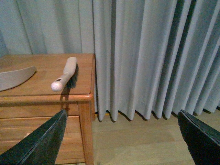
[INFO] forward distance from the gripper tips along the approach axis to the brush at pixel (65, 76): 286 millimetres
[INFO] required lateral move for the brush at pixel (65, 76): left
